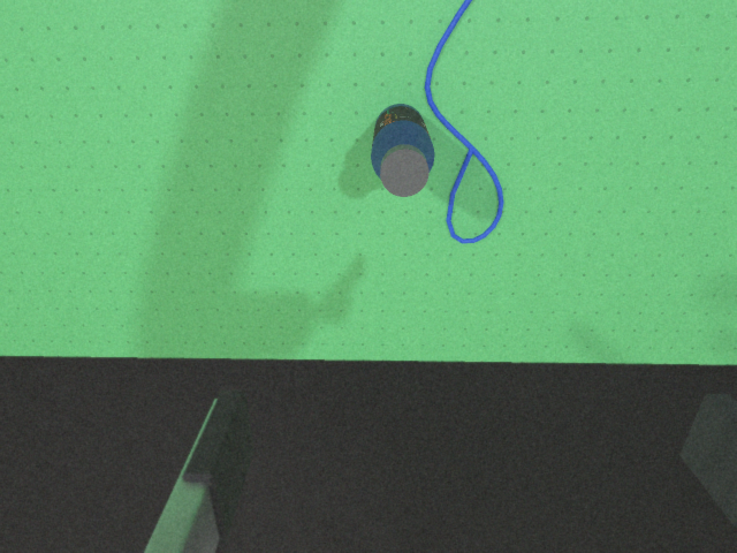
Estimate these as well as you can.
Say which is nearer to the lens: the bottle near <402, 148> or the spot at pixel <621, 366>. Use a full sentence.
Measured from the camera, the closer of the bottle near <402, 148> and the spot at pixel <621, 366> is the bottle near <402, 148>.
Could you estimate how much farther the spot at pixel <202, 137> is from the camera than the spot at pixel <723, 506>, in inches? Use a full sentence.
With the spot at pixel <723, 506> set to zero depth, the spot at pixel <202, 137> sits at 12.3 in.
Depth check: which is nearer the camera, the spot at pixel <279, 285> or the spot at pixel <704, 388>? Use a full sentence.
Weighing the spot at pixel <279, 285> against the spot at pixel <704, 388> for camera distance, the nearer is the spot at pixel <279, 285>.
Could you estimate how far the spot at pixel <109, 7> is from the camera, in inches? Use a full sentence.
The z-distance from the camera to the spot at pixel <109, 7> is 14.1 in.
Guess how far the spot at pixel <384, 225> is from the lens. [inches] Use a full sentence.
In this image, the depth of the spot at pixel <384, 225> is roughly 17.3 in.
